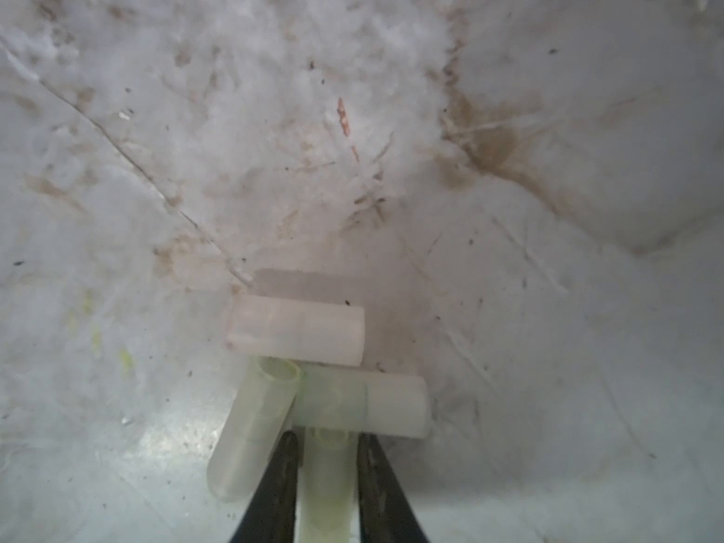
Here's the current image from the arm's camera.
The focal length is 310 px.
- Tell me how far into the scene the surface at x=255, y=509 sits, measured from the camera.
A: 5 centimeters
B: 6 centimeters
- B: 6 centimeters
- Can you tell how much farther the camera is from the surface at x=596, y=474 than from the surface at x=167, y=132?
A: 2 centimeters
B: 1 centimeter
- A: 2 centimeters
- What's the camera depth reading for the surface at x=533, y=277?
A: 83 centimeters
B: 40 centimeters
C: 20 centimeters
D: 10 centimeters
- D: 10 centimeters
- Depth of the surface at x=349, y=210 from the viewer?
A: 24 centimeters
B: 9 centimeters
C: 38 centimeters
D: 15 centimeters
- B: 9 centimeters
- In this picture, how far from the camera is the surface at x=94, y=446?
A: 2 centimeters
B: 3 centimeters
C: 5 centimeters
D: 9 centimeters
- D: 9 centimeters
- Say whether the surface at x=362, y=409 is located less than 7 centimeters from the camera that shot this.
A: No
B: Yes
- A: No
